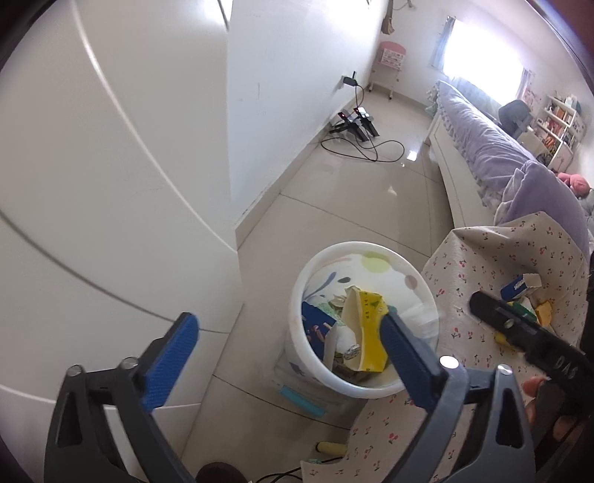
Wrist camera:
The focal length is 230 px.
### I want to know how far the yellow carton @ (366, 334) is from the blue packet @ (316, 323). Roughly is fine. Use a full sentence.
The Euclidean distance from the yellow carton @ (366, 334) to the blue packet @ (316, 323) measures 3 inches.

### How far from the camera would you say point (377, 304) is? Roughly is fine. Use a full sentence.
From where the picture was taken, point (377, 304) is about 12 inches away.

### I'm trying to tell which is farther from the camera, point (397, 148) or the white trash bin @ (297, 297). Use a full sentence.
Between the white trash bin @ (297, 297) and point (397, 148), the one that lies farther from the camera is point (397, 148).

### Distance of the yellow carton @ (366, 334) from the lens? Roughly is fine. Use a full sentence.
From the viewpoint of this photo, the yellow carton @ (366, 334) is 11 inches away.

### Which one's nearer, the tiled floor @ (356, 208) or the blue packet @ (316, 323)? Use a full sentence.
Comparing how far the tiled floor @ (356, 208) and the blue packet @ (316, 323) are from the camera, the nearer is the blue packet.

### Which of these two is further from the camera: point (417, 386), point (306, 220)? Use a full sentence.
Between point (417, 386) and point (306, 220), the object deeper in the scene is point (306, 220).

